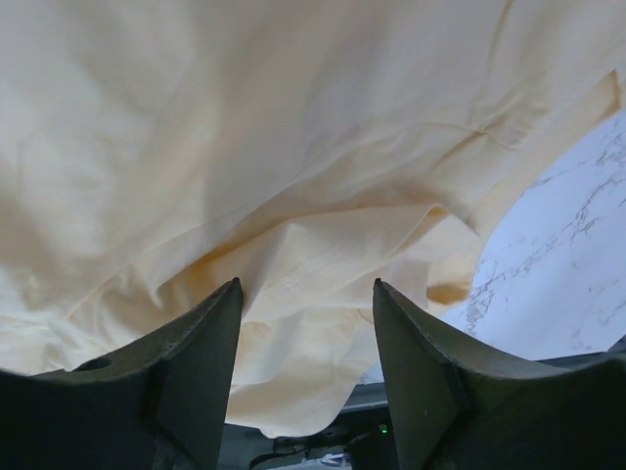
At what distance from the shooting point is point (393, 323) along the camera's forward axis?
0.375 feet

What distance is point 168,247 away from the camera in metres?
0.15

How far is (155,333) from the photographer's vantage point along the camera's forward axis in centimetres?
9.5

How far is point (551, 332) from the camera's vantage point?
0.33 metres

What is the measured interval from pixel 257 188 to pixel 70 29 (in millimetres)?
76

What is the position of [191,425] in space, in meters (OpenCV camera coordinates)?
(-0.028, 0.044, 0.087)

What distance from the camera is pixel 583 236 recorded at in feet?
0.80

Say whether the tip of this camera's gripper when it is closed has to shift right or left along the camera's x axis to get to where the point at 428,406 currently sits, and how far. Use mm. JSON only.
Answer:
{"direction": "right", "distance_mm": 27}

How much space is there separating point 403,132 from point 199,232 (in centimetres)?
9.3

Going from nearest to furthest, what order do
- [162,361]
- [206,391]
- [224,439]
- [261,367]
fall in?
[162,361], [206,391], [261,367], [224,439]

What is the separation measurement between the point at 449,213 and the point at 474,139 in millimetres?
36

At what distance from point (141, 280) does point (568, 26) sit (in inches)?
7.51

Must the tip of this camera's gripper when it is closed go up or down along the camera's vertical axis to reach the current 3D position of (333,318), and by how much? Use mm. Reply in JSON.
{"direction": "down", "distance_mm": 32}

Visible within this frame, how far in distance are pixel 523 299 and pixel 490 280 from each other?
4.8 cm

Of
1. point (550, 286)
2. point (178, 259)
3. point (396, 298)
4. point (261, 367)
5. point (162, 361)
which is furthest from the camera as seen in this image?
point (550, 286)

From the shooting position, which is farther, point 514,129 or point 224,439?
point 224,439

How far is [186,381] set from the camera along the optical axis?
0.277 ft

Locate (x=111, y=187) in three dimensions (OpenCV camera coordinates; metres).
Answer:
(-0.075, -0.018, 0.142)

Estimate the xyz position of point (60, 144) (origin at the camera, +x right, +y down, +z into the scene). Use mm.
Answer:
(-86, -31, 130)

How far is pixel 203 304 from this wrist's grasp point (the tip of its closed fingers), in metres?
0.04

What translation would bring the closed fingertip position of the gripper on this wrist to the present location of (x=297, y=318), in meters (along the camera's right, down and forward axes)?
(-0.006, 0.028, 0.079)

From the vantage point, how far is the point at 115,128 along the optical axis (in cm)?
13.1

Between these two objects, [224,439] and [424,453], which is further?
[224,439]

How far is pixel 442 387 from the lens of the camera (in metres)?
0.07

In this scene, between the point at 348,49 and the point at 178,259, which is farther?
the point at 178,259

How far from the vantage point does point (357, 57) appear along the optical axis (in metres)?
0.13

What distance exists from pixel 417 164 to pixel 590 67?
0.08 m
